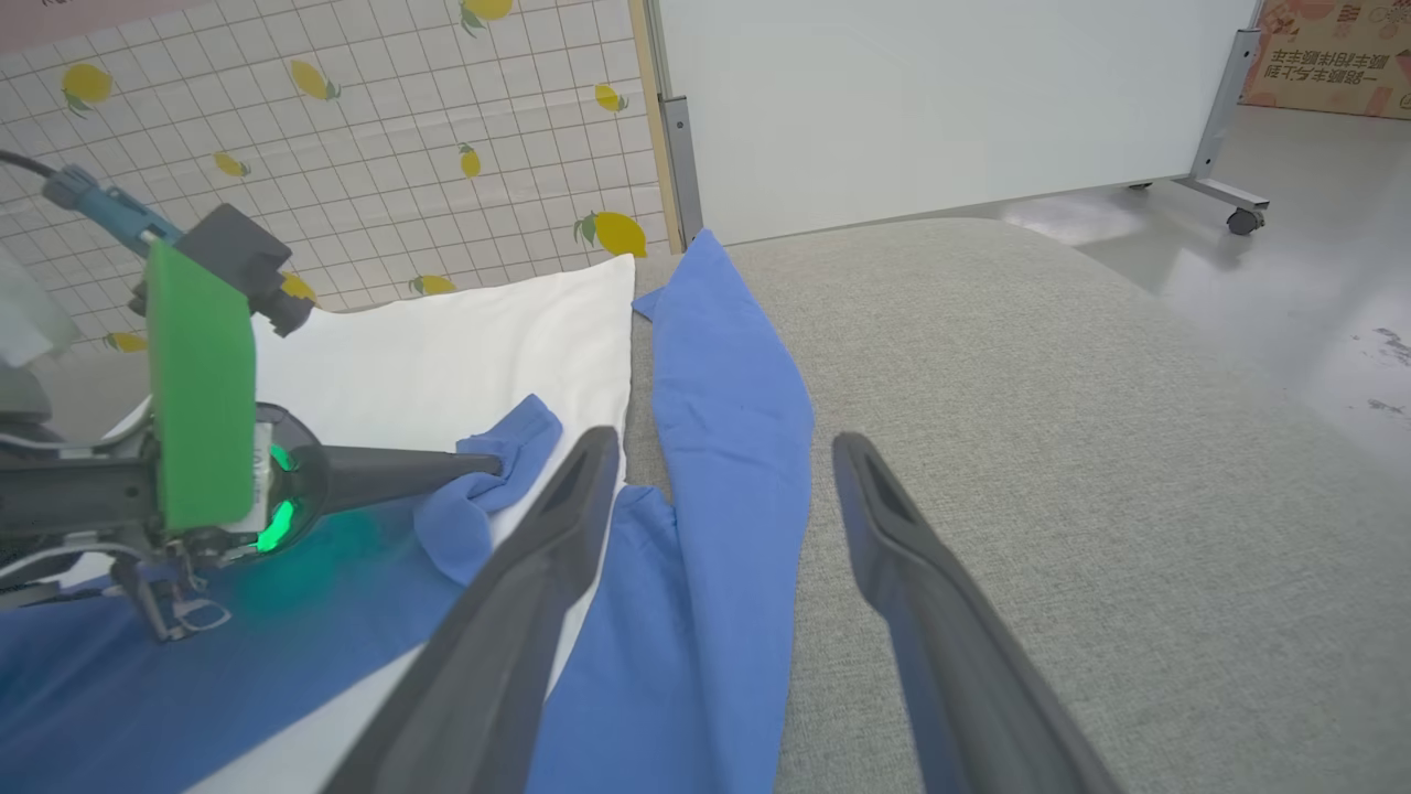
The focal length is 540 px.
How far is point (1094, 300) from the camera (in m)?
0.340
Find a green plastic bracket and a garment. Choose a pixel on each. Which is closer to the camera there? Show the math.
Green plastic bracket: at (198, 310), depth: about 14.5 cm
Garment: at (664, 709), depth: about 17.3 cm
Depths: 14.5 < 17.3
Answer: green plastic bracket
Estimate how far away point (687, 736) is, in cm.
16.7
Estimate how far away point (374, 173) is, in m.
0.845
